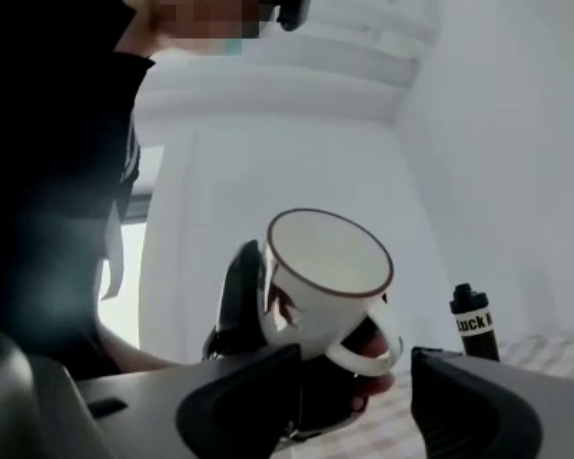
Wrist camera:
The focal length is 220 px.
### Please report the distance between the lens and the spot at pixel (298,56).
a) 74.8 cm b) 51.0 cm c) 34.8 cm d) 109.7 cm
a) 74.8 cm

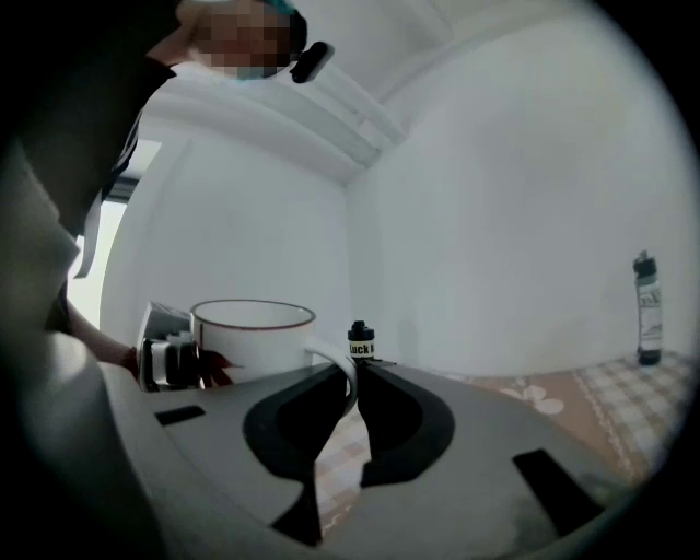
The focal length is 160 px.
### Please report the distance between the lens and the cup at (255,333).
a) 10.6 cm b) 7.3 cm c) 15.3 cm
b) 7.3 cm

